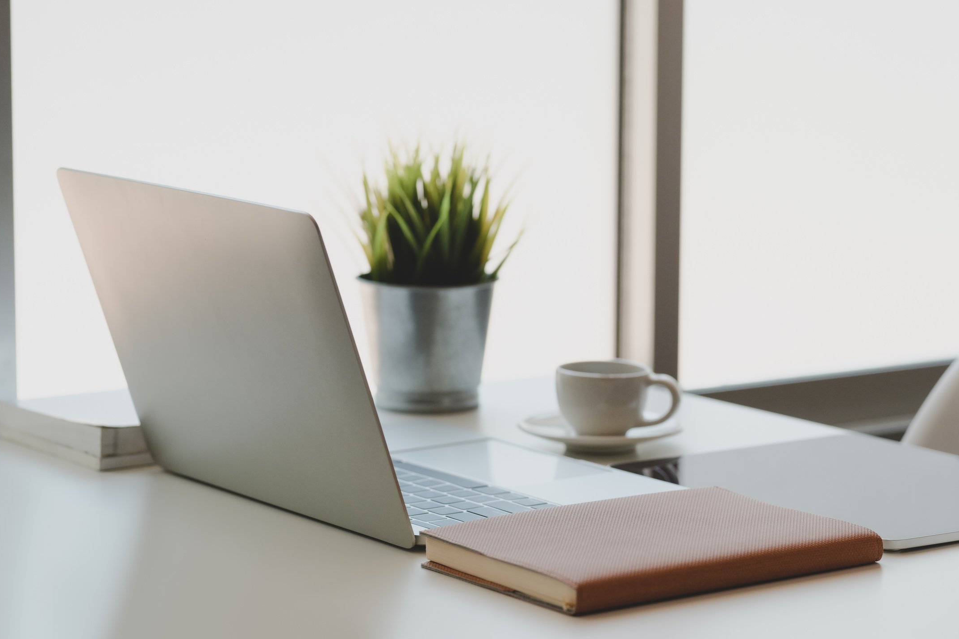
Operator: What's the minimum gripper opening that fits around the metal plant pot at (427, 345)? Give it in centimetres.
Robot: About 9.1 centimetres.
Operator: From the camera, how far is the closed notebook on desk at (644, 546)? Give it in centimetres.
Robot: About 101.0 centimetres.
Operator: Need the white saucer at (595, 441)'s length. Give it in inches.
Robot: About 4.4 inches.
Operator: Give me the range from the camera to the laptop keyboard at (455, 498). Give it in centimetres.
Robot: About 113.5 centimetres.
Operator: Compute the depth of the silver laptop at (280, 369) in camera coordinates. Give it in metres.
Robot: About 1.075 metres.
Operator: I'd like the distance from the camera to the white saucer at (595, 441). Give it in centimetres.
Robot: About 127.9 centimetres.
